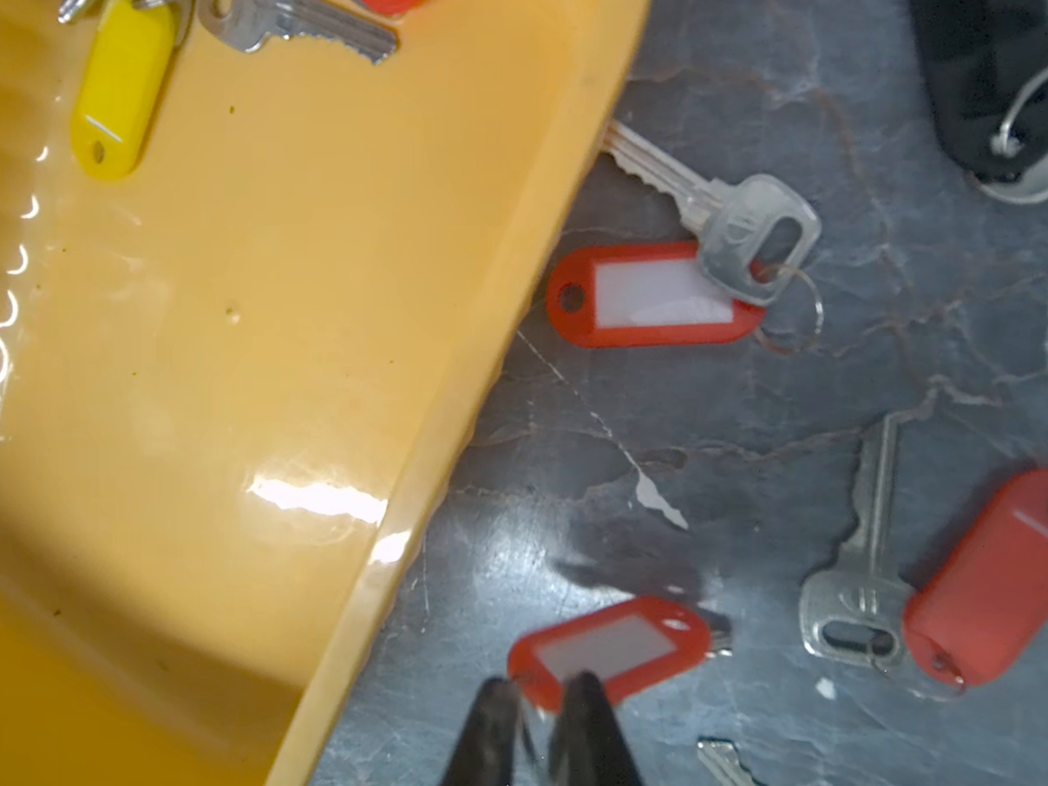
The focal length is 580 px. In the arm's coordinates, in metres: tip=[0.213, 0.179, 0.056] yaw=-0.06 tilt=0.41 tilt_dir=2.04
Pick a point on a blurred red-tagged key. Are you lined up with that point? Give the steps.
Blurred red-tagged key: at (612, 643)
Going straight down, the gripper lands at: (588, 550)
Error right in the picture ≈ 0.008 m
Error up in the picture ≈ -0.008 m
Picture right, in the arm's axes = (cos(yaw), sin(yaw)) = (cos(-0.06), sin(-0.06)) = (0.998, -0.060)
Picture up, in the arm's axes = (-sin(yaw), cos(yaw)) = (0.060, 0.998)
Move = error right · picture right + error up · picture up = 0.008 · (0.998, -0.060) + (-0.008) · (0.060, 0.998) = (0.008, -0.008) m
Target = tip + move = (0.213, 0.179) + (0.008, -0.008) = (0.221, 0.171) m
Distance to move = √(0.008² + (-0.008)²) = 0.011 m
Lined up (within 0.02 m)? 0.011 < 0.02, so yes
